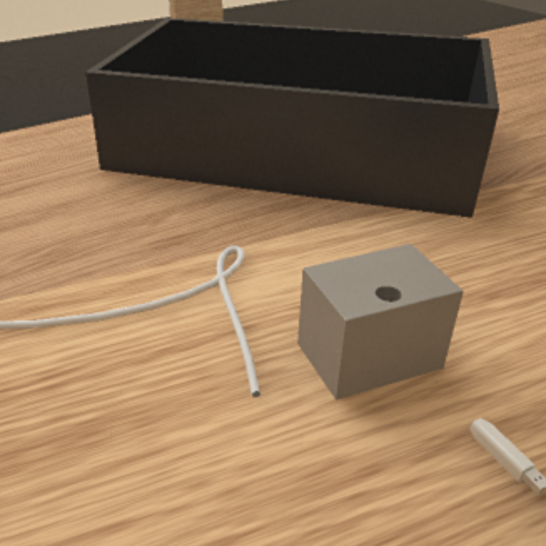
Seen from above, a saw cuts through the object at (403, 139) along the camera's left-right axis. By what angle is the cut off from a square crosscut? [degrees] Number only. 78
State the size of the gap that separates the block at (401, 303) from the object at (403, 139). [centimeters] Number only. 17
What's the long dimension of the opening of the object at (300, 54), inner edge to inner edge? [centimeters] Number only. 37
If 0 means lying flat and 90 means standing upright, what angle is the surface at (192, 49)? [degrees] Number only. 90
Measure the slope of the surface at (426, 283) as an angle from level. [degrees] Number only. 0
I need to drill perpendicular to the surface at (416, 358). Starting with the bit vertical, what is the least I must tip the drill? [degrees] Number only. 90
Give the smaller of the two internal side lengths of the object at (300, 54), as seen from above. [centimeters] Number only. 21
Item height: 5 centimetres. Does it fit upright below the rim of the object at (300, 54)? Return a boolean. true
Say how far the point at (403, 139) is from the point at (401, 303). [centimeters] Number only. 24
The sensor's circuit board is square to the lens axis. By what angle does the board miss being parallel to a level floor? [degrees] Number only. 55
